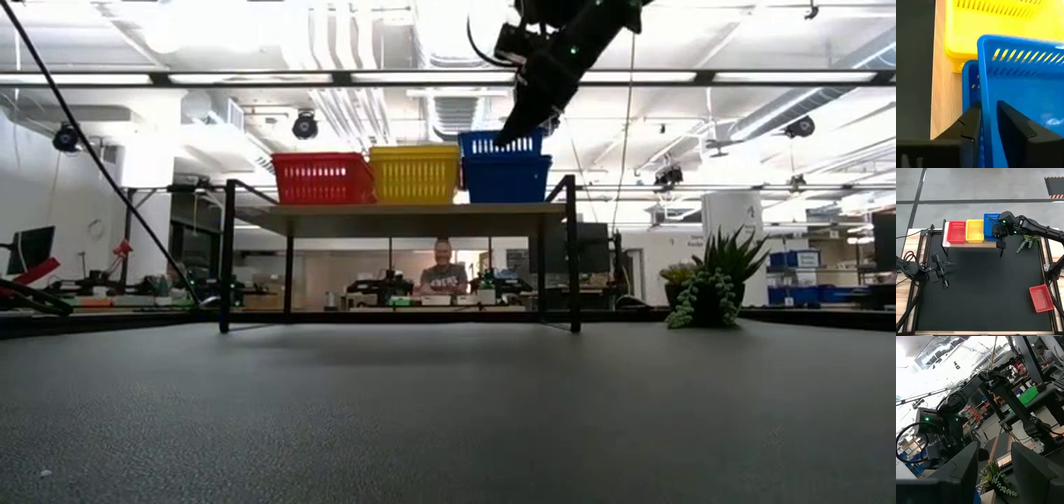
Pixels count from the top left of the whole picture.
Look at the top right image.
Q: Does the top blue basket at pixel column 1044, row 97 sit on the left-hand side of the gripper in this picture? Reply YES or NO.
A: NO.
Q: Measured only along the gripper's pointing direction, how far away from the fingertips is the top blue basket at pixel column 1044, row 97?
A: 6 centimeters.
